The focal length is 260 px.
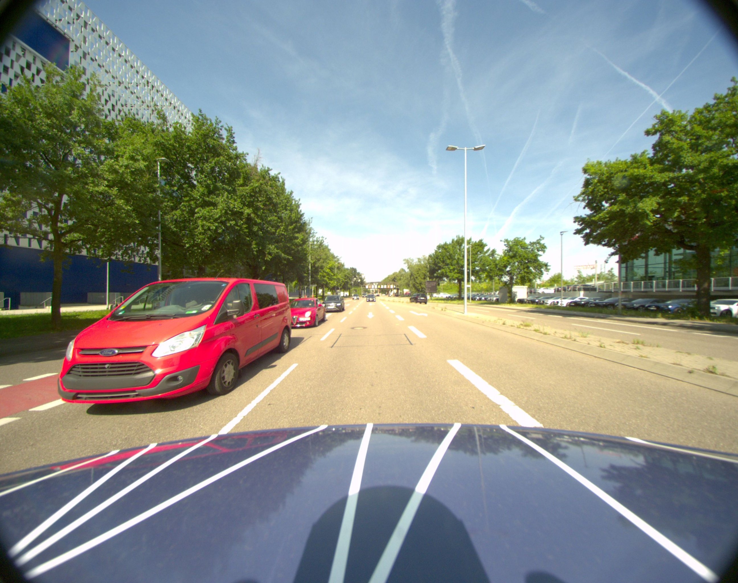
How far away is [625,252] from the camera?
17193 mm

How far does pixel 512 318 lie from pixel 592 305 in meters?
14.7

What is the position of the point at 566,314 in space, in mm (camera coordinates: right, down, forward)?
(15234, 1575, 20160)

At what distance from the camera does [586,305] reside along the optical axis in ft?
86.9

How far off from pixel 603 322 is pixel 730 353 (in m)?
9.55

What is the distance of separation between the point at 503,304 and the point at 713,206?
910 inches

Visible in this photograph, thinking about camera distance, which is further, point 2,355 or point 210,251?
point 210,251

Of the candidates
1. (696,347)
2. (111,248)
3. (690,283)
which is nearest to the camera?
(696,347)

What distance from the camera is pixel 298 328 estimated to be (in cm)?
1188

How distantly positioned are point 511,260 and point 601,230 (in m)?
18.2

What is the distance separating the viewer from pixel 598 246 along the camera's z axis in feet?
59.6

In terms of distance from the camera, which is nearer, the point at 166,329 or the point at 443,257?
the point at 166,329

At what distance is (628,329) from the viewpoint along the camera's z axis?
1218 cm

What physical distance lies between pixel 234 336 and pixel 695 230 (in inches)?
881

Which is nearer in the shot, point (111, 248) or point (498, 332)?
point (498, 332)

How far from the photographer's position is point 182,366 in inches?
134

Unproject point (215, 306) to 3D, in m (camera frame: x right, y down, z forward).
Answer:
(-2.53, 0.20, 4.25)

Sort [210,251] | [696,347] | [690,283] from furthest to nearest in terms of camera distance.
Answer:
1. [210,251]
2. [690,283]
3. [696,347]

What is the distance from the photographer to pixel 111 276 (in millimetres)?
27885

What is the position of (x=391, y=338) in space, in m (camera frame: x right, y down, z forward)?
(0.79, 1.64, 9.72)

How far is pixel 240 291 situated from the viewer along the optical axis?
16.4 feet

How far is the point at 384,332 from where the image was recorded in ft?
36.3

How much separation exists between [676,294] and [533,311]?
23.8 meters
